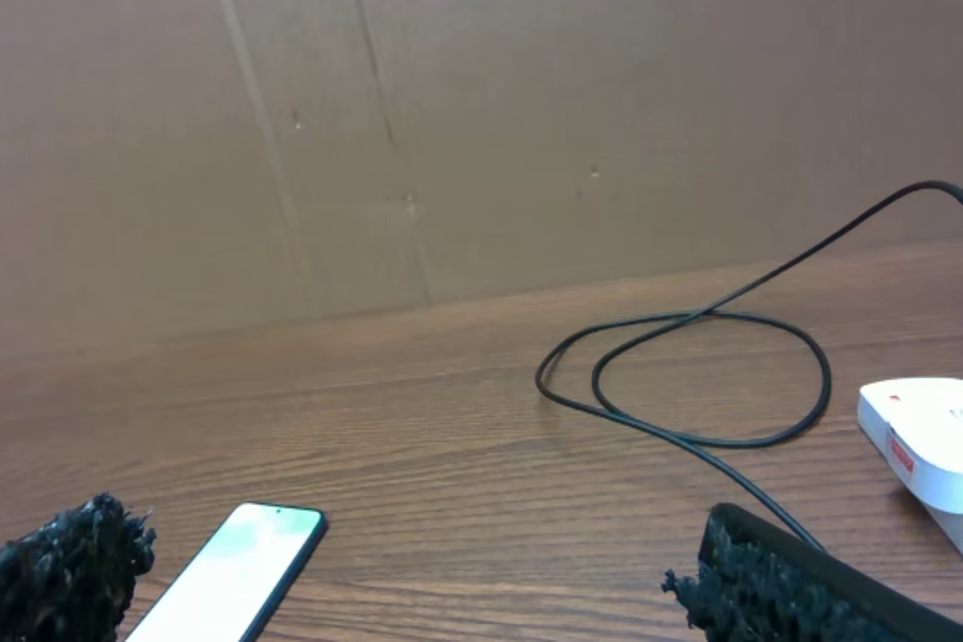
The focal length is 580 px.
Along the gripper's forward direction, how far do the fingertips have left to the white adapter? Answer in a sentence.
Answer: Counting only the direction the gripper points, the white adapter is ahead of the jaw tips by 0.176m.
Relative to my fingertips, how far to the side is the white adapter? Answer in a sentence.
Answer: Seen from the wrist camera, the white adapter is offset from the fingertips by 0.258m right.
